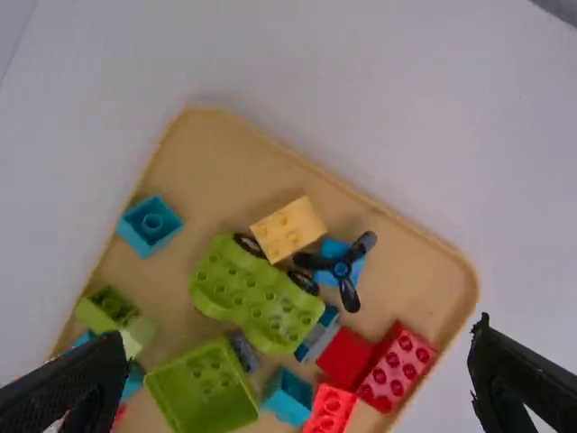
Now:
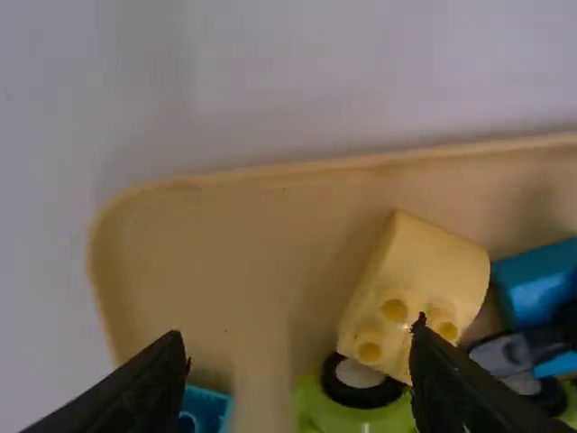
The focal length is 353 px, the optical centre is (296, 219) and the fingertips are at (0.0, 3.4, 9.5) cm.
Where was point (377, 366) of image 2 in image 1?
[262, 243]
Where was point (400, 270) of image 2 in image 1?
[292, 212]
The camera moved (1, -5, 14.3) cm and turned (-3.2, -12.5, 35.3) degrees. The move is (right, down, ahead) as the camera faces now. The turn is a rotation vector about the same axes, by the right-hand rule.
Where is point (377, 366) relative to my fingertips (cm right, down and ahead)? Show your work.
In image 1: (262, 243)
Lens distortion: small
With the camera's turn undone = (262, 243) rotated by (3.2, 12.5, -35.3) degrees = (349, 217)
Shift in y = 217 - 366 = -149 px
Pixels from centre = 217 - 219 = -2 px
Depth = (focal length * move down - pixels from centre * move ahead) / shift = (353 * (-5) - (-2) * 14.3) / (-149) = (-1765 - (-28.6)) / (-149) = -1736.4 / (-149) = 11.7 cm
Right of the camera = (x - centre x) * depth / focal length = (377 - 296) * 11.7 / 353 = 2.7 cm
Down from the camera = (y - centre y) * depth / focal length = (366 - 219) * 11.7 / 353 = 4.9 cm
From the fingertips = (right, down, depth) - fingertips = (2.7, 4.9, 11.7) - (0.0, 3.4, 9.5) = (2.7, 1.5, 2.2) cm
Between the fingers? no
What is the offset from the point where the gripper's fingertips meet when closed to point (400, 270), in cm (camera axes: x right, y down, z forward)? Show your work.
In image 1: (292, 212)
Lens distortion: small
With the camera's turn undone = (292, 212) rotated by (3.2, 12.5, -35.3) degrees = (356, 173)
Shift in y = 173 - 270 = -97 px
Pixels from centre = 173 - 219 = -46 px
Depth = (focal length * move down - pixels from centre * move ahead) / shift = (353 * (-5) - (-46) * 14.3) / (-97) = (-1765 - (-657.8)) / (-97) = -1107.2 / (-97) = 11.4 cm
Right of the camera = (x - centre x) * depth / focal length = (400 - 296) * 11.4 / 353 = 3.4 cm
Down from the camera = (y - centre y) * depth / focal length = (270 - 219) * 11.4 / 353 = 1.6 cm
From the fingertips = (right, down, depth) - fingertips = (3.4, 1.6, 11.4) - (0.0, 3.4, 9.5) = (3.4, -1.8, 1.9) cm
Between the fingers? no
